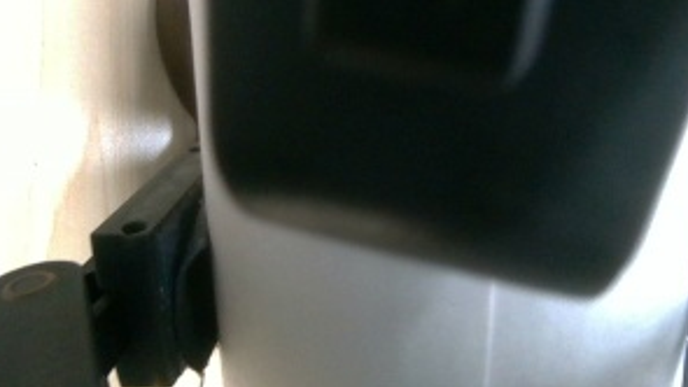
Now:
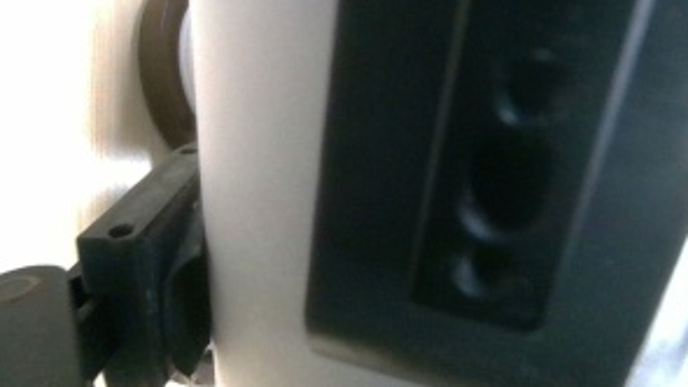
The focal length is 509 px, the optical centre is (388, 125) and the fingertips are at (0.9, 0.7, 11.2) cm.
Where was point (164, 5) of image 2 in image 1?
out of view
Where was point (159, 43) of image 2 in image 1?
[176, 5]
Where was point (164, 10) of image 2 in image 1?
out of view
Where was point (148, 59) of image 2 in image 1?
[165, 18]
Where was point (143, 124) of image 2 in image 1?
[161, 89]
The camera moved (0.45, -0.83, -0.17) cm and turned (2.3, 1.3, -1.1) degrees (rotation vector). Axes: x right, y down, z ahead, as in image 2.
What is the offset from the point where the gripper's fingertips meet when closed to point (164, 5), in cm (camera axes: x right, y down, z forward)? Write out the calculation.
Same point in image 1: out of view, so can't triangulate
Depth ≈ 21.8 cm
Right of the camera = (x − centre x) × depth / focal length = (164 − 388) × 21.8 / 509 = -9.6 cm
Down from the camera = (y − centre y) × depth / focal length = (5 − 125) × 21.8 / 509 = -5.1 cm
From the fingertips = (right, down, depth) − fingertips = (-9.6, -5.1, 21.8) − (0.9, 0.7, 11.2) = (-10.5, -5.8, 10.6) cm
Between the fingers? no
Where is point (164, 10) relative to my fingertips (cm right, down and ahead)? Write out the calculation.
Same point in image 1: out of view, so can't triangulate
Depth ≈ 21.8 cm
Right of the camera = (x − centre x) × depth / focal length = (164 − 388) × 21.8 / 509 = -9.6 cm
Down from the camera = (y − centre y) × depth / focal length = (10 − 125) × 21.8 / 509 = -4.9 cm
From the fingertips = (right, down, depth) − fingertips = (-9.6, -4.9, 21.8) − (0.9, 0.7, 11.2) = (-10.5, -5.6, 10.6) cm
Between the fingers? no
